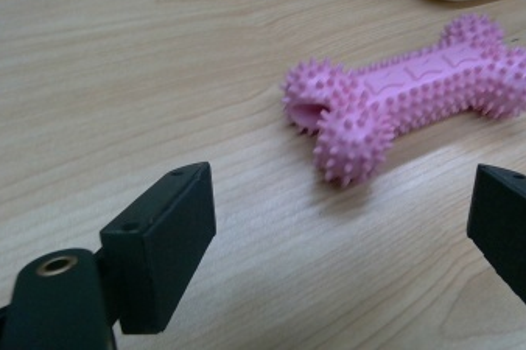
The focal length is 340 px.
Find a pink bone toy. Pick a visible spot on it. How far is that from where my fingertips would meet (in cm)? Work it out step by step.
Where the fingertips would meet: at (338, 186), depth ~ 11.4 cm
Pink bone toy: at (363, 105), depth ~ 13.2 cm
Forward = object depth - fingertip depth = 13.2 - 11.4 = 1.8 cm
Right of the fingertips ~ 1.1 cm
Down from the fingertips ~ -3.0 cm
Total distance = sqrt(forward**2 + right**2 + down**2) = sqrt(1.8**2 + 1.1**2 + (-3.0)**2) = 3.7 cm
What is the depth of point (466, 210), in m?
0.144
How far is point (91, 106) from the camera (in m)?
0.162
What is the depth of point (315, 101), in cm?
13.6
